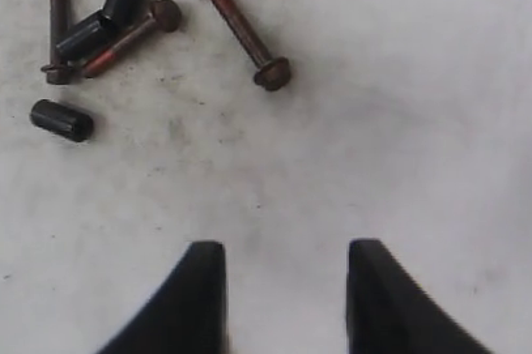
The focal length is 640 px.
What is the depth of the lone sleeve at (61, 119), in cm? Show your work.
True size ≈ 3.9 cm
Edge pixels: (32, 107), (93, 132)
Apparent size = √((93 - 32)² + (132 - 107)²) = 66 px
Distance from the camera = focal length · true size / apparent size = 640 · 3.9 / 66 = 37.8 cm
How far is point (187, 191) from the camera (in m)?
0.359
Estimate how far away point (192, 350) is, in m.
0.083
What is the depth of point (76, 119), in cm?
37.4
